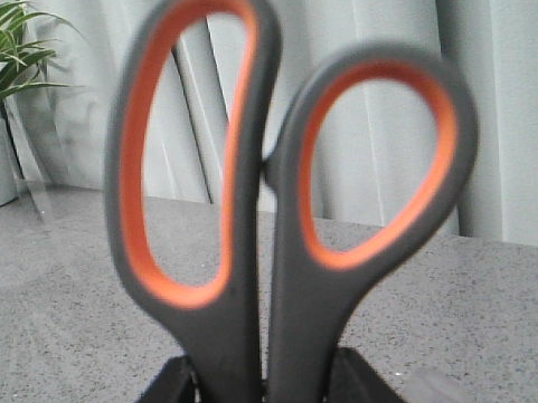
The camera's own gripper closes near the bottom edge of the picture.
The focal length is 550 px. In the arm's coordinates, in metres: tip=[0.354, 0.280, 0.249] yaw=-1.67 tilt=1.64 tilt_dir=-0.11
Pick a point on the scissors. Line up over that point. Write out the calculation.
Scissors: pixel (320, 282)
Spot straight below the gripper: (266, 392)
Offset right in the image ≈ 0.015 m
Offset up in the image ≈ -0.010 m (measured parallel to the ground, though from here the point appears above the landing spot)
Image right, in the arm's axes = (cos(yaw), sin(yaw)) = (cos(-1.67), sin(-1.67)) = (-0.099, -0.995)
Image up, in the arm's axes = (-sin(yaw), cos(yaw)) = (0.995, -0.099)
Move = offset right × image right + offset up × image up = 0.015 × (-0.099, -0.995) + (-0.010) × (0.995, -0.099) = (-0.011, -0.014) m
New position = tip + move = (0.354, 0.280) + (-0.011, -0.014) = (0.343, 0.266) m
Distance to move = √((-0.011)² + (-0.014)²) = 0.018 m
Lined up before moving (within 0.02 m)? 0.018 < 0.02, so yes
